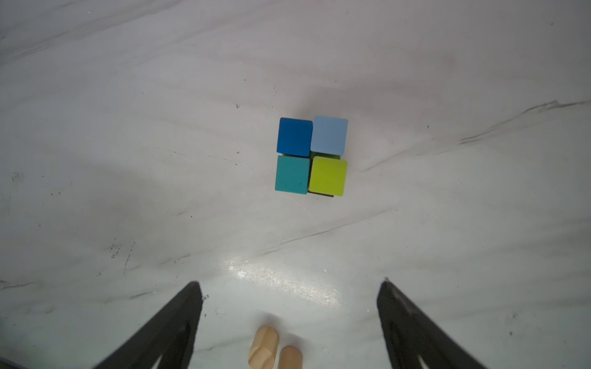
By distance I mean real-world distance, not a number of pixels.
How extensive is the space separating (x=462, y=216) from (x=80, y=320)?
51.6 cm

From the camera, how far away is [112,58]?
0.273m

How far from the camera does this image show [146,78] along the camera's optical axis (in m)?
0.267

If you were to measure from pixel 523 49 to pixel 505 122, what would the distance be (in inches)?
2.76

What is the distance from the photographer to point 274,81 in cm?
24.5

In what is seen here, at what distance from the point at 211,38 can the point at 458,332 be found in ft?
1.399

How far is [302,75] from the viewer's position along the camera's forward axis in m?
0.240

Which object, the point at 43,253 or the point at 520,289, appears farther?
the point at 43,253

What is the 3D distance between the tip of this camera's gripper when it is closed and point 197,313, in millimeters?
40

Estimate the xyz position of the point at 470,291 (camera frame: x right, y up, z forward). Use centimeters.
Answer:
(19.8, -11.9, 22.4)

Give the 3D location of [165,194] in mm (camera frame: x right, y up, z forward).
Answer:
(-161, -24, 270)

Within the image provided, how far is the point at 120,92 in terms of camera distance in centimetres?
27.3

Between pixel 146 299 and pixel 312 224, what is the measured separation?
0.246 m

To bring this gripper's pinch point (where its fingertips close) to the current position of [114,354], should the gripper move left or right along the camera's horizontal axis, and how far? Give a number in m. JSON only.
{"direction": "left", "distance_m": 0.048}

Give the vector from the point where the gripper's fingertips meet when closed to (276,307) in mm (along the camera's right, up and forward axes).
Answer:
(-14, -104, 161)

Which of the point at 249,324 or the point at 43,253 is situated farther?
the point at 43,253

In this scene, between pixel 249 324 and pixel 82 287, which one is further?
pixel 82 287

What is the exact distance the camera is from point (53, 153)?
0.957 ft

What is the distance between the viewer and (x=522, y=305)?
0.716ft

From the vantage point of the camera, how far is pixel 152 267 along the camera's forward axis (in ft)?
0.910

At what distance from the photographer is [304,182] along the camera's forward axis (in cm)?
18.4

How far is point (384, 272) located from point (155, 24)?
0.399 metres

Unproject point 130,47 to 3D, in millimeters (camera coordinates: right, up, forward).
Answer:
(-205, 155, 268)

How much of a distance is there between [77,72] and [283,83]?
0.286m

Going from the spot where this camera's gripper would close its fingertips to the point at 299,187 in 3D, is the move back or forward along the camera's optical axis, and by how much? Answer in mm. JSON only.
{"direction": "forward", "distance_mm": 91}
